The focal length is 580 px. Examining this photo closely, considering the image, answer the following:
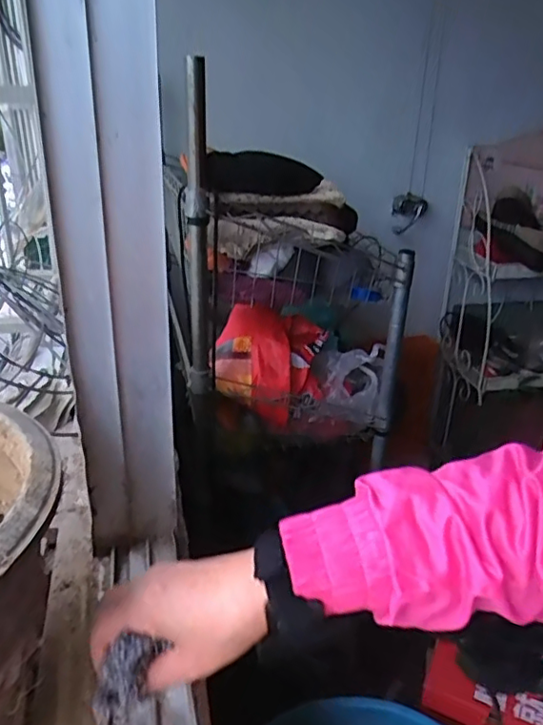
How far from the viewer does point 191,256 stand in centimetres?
79.4

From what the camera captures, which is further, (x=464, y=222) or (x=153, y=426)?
(x=464, y=222)

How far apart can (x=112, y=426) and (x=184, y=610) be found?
20.2 centimetres

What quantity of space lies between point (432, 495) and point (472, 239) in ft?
4.290

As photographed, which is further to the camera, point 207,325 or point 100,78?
point 207,325

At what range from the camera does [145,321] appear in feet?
1.592

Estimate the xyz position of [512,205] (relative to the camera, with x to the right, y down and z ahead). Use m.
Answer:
(0.612, -0.399, 1.477)

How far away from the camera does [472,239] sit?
1.528 metres

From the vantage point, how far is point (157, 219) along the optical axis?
0.449 m

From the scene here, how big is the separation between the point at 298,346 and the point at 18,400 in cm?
44.0

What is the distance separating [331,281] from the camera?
858 millimetres

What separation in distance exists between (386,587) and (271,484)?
0.670 meters

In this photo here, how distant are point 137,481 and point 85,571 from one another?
3.84 inches

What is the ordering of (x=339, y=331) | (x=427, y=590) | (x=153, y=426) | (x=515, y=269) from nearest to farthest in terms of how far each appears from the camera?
(x=427, y=590) < (x=153, y=426) < (x=339, y=331) < (x=515, y=269)

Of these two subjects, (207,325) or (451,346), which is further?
(451,346)

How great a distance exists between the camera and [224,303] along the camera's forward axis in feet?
2.758

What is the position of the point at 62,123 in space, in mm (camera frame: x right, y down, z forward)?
(-147, -168, 409)

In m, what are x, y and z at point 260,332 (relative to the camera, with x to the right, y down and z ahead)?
(-0.018, -0.049, 0.947)

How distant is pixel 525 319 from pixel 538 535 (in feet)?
5.223

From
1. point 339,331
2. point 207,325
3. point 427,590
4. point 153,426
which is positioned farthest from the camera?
point 339,331

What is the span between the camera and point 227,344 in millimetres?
935

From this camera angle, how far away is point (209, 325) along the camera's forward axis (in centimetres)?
85.4

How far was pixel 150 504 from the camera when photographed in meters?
0.566
